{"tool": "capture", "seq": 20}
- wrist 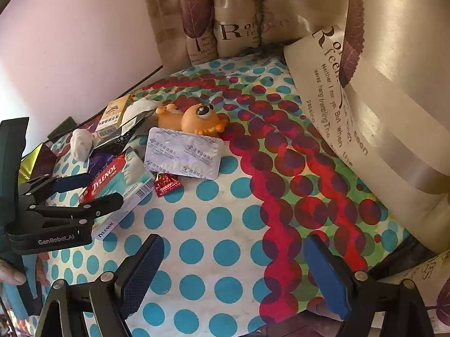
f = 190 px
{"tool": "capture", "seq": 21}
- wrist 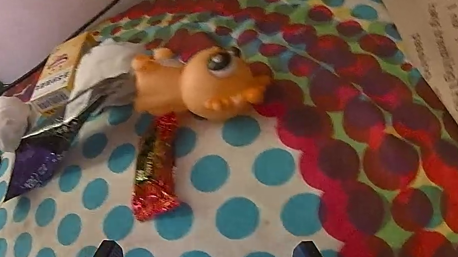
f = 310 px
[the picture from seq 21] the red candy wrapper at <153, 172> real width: 24 mm
